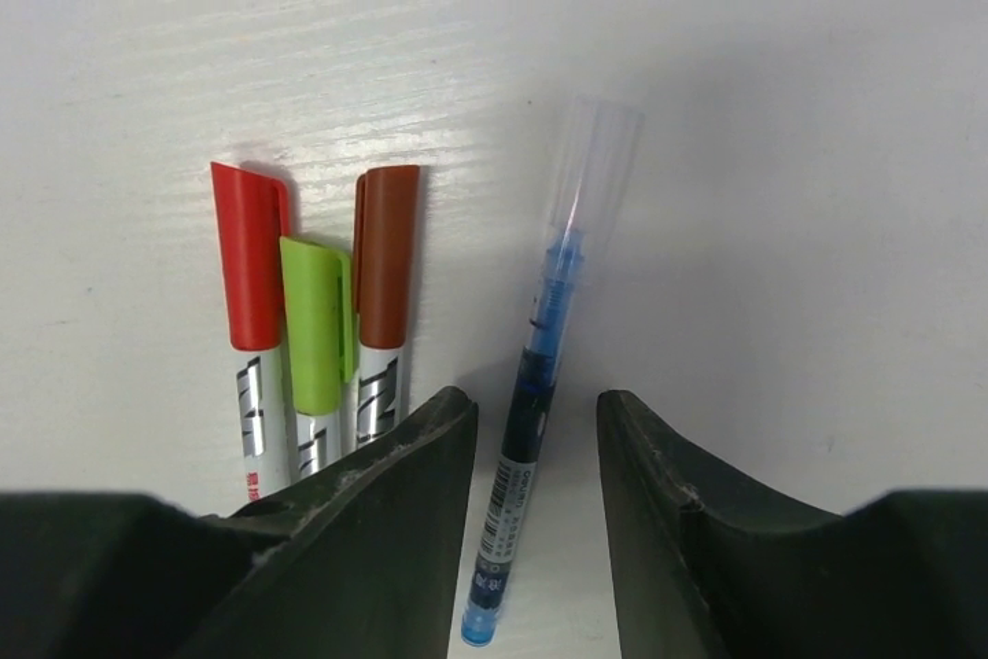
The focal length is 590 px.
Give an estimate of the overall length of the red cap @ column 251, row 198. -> 4.0 cm
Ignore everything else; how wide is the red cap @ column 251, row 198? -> 1.2 cm
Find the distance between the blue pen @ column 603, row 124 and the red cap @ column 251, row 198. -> 8.0 cm
